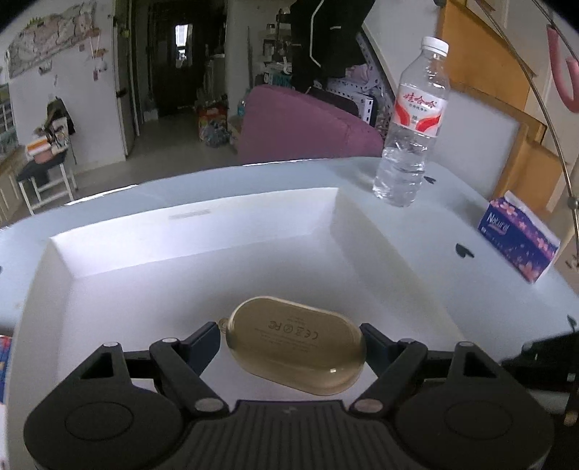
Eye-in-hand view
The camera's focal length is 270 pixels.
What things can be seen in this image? Black gripper, light brown rounded object, white box, plastic bottle, small blue box, table, stool
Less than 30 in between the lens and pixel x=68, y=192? no
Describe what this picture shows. A black gripper holds a light brown, rounded object over a large open white box on a table, with a cluttered room in the background.
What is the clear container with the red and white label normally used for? Holding drinking water
